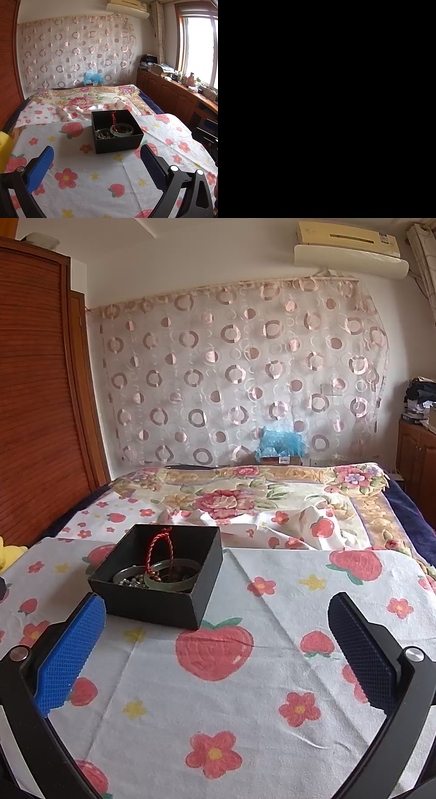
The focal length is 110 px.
Input: What is the depth value of pixel <45, 71> (centimeters)? Answer in JSON.
Output: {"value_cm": 171}
Input: Let me check the distance from pixel <140, 58> to pixel <45, 71>. Measure in centimeters. Answer in JSON.
Output: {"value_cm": 199}
Input: Report the depth value at pixel <21, 132>. Measure in centimeters. Answer in JSON.
Output: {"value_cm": 29}
Input: Give me the direct distance from pixel <53, 117> to pixel <46, 131>. Measure in centimeters. Answer in JSON.
Output: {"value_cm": 57}
Input: From the camera, how far is pixel <78, 86> (centimeters)? Answer in JSON.
Output: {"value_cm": 207}
Input: Is pixel <153, 177> in front of pixel <140, 58>, as seen from the camera? Answer in JSON.
Output: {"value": true}
Input: If I drew a straight line from pixel <153, 177> to pixel <21, 132>, how long would it be (centimeters)? Answer in JSON.
Output: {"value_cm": 42}
Input: what depth is pixel <53, 117> at
Measure in centimeters. Answer in JSON.
Output: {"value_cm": 83}
